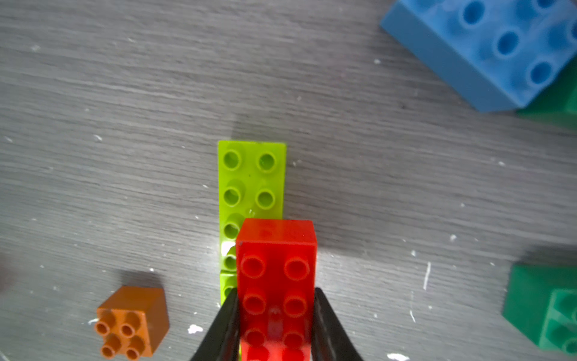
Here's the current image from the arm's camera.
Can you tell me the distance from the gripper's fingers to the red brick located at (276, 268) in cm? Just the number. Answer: 2.6
